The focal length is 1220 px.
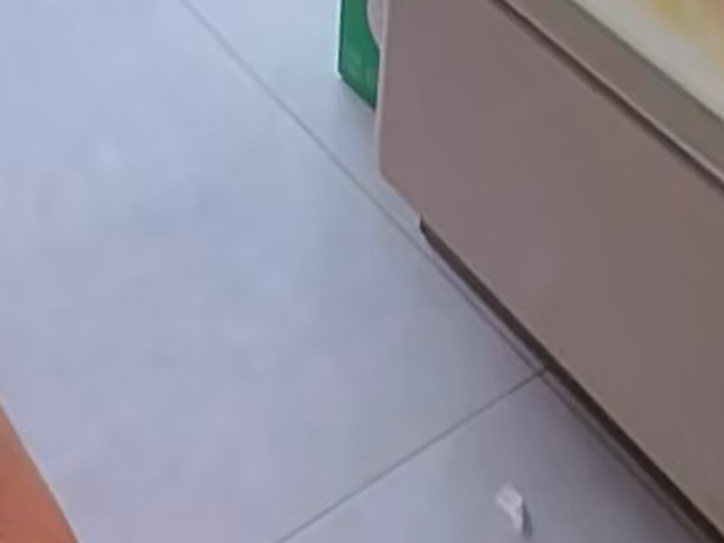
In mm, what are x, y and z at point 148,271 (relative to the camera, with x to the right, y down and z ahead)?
(-224, -1, 1277)

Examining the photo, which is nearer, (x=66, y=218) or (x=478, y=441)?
(x=478, y=441)

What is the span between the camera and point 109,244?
1359mm

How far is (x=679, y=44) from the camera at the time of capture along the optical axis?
762 mm

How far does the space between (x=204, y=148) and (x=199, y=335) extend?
0.239 meters

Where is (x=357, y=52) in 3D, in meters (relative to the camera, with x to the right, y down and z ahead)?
(-0.004, -0.220, 1.207)

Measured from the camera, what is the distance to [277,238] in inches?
47.20

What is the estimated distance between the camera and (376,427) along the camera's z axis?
3.508 ft

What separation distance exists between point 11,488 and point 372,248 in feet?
2.940

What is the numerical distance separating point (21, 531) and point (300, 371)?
83.9cm

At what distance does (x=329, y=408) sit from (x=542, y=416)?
185mm

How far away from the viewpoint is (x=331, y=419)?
108.3 cm

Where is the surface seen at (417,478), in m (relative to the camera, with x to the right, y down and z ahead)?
(0.045, 0.170, 1.036)

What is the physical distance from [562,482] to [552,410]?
73 mm

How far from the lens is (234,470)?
1069 millimetres

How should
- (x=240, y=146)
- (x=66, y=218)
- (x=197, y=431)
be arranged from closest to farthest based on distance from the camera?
(x=197, y=431)
(x=240, y=146)
(x=66, y=218)

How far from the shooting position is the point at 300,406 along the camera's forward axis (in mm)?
1096

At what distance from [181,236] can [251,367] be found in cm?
20.5

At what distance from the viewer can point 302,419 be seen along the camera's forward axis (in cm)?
109.0

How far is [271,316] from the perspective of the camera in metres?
1.144

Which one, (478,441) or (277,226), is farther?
(277,226)

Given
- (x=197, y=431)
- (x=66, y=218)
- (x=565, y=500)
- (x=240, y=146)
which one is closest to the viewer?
(x=565, y=500)

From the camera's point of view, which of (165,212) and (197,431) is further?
(165,212)
